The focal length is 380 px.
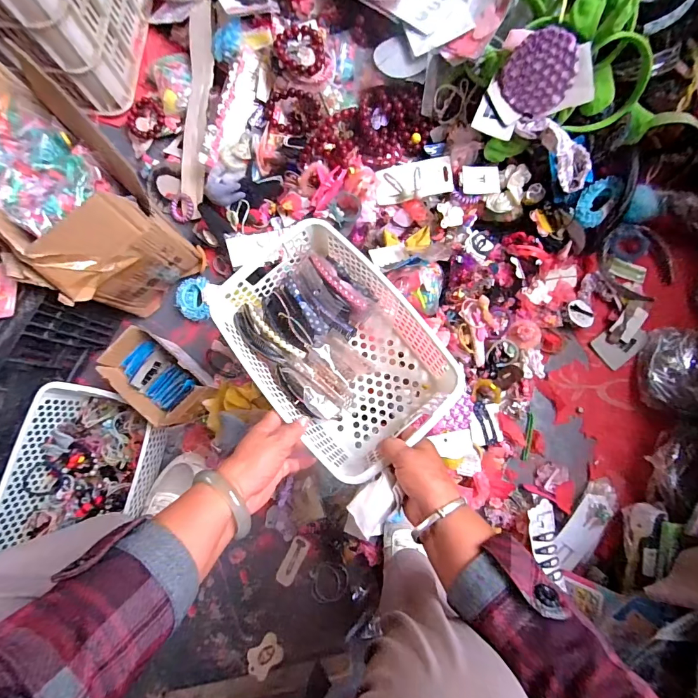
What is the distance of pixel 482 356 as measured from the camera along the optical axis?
0.638 m

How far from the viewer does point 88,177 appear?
0.515 m

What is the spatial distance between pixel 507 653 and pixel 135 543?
29.9cm

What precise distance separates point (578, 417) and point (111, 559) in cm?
68.3

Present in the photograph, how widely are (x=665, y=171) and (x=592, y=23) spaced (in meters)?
0.332

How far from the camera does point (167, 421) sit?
55.5cm

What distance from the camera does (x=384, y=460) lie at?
0.420 metres

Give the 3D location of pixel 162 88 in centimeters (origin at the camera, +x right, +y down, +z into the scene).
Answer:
(-36.4, -50.8, 74.4)

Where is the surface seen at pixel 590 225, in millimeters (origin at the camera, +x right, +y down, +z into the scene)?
(414, -212, 654)

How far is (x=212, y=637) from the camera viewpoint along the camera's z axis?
614mm

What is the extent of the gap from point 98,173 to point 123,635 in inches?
21.04

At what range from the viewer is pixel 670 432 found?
23.64 inches

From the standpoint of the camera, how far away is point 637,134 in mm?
614

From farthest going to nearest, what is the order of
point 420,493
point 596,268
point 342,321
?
point 596,268 > point 342,321 > point 420,493

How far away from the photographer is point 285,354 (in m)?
0.510

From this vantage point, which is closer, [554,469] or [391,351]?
[391,351]

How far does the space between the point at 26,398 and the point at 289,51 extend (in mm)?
692

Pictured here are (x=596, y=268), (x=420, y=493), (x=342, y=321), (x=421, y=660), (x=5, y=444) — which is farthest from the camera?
(x=596, y=268)

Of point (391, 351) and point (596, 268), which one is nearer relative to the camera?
point (391, 351)

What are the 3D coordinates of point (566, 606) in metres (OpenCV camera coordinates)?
(0.169, 0.200, 0.297)

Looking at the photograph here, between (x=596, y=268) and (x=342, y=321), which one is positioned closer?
(x=342, y=321)

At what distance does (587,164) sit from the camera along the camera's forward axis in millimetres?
604

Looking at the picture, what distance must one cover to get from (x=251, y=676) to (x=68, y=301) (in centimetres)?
61.6
